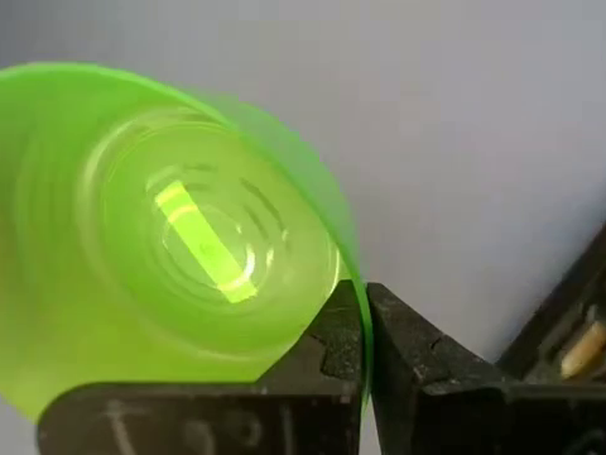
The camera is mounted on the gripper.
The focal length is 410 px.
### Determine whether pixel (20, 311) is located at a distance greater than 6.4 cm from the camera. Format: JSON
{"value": true}

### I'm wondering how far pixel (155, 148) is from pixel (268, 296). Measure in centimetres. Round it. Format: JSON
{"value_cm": 6}

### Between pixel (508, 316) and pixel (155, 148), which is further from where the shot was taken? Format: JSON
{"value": "pixel (508, 316)"}

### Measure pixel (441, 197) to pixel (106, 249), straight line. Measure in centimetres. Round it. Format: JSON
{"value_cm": 18}

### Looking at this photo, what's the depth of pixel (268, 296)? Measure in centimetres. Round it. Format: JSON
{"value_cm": 15}

